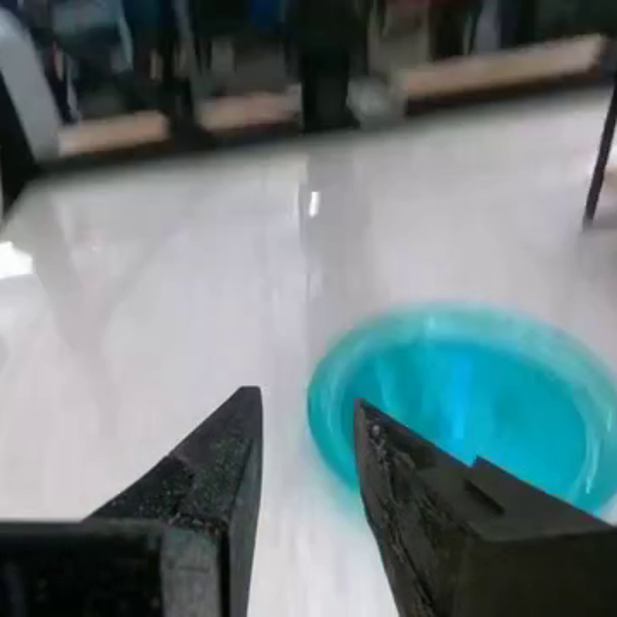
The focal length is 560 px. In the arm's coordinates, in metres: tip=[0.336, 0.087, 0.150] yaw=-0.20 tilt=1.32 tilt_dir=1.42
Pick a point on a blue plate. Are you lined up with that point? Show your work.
Blue plate: at (496, 386)
Where the gripper would land if lowered straight down: below the image
Error right in the image: about 0.100 m
Error up in the image: about 0.146 m
Image right, in the arm's axes = (cos(yaw), sin(yaw)) = (cos(-0.20), sin(-0.20)) = (0.980, -0.199)
Image up, in the arm's axes = (-sin(yaw), cos(yaw)) = (0.199, 0.980)
Move = error right * image right + error up * image up = 0.100 * (0.980, -0.199) + 0.146 * (0.199, 0.980) = (0.127, 0.123) m
Goal = tip + move = (0.336, 0.087) + (0.127, 0.123) = (0.463, 0.210) m
Length of the move = sqrt(0.127^2 + 0.123^2) = 0.177 m
Lined up (within 0.02 m)? 0.177 >= 0.02, so no
